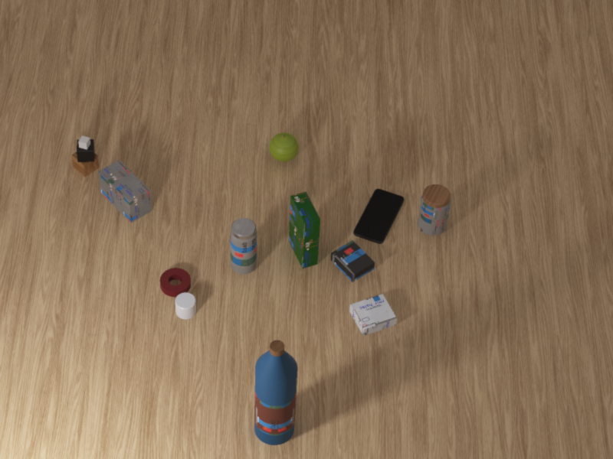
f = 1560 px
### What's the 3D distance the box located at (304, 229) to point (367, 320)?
Roughly 0.25 m in a straight line.

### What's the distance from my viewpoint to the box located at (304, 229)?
3.59 m, roughly.

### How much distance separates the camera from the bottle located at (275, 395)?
That's 3.24 m.

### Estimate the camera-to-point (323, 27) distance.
Point (323, 27) sits about 4.23 m away.

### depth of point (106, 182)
The depth is 3.77 m.

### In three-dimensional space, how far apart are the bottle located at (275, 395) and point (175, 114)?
Just about 1.04 m.

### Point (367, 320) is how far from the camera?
Looks like 3.58 m.

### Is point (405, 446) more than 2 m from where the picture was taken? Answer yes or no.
Yes.

